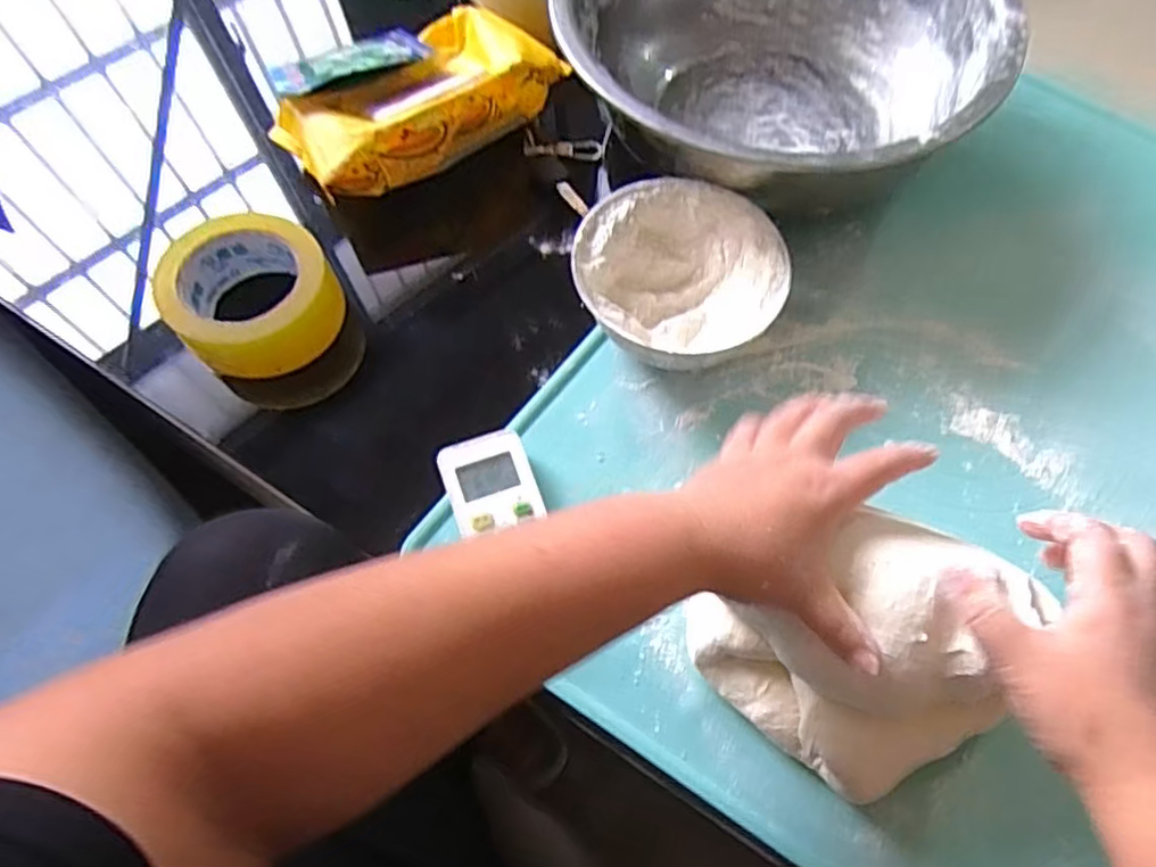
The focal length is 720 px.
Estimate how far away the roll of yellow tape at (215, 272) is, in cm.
49.1
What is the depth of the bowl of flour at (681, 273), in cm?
50.8
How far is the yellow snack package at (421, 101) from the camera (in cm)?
55.7
